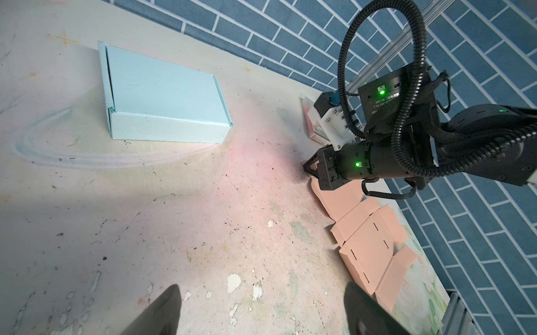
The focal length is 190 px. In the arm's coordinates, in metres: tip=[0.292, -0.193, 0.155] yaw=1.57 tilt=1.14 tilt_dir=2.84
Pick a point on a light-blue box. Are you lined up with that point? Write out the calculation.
Light-blue box: at (165, 104)
Where the gripper would land if it went straight down: (182, 306)
Error right in the image: about -0.077 m
Error up in the image: about 0.206 m
Image right, in the arm's axes = (cos(yaw), sin(yaw)) = (cos(1.57), sin(1.57)) = (0.001, 1.000)
Image up, in the arm's axes = (-sin(yaw), cos(yaw)) = (-1.000, 0.001)
Move = error right * image right + error up * image up = -0.077 * (0.001, 1.000) + 0.206 * (-1.000, 0.001) = (-0.206, -0.077) m
Target = tip + move = (0.292, -0.193) + (-0.206, -0.077) = (0.086, -0.270) m
Length of the move = sqrt((-0.206)^2 + (-0.077)^2) = 0.220 m
Lined up (within 0.02 m)? 0.220 >= 0.02, so no
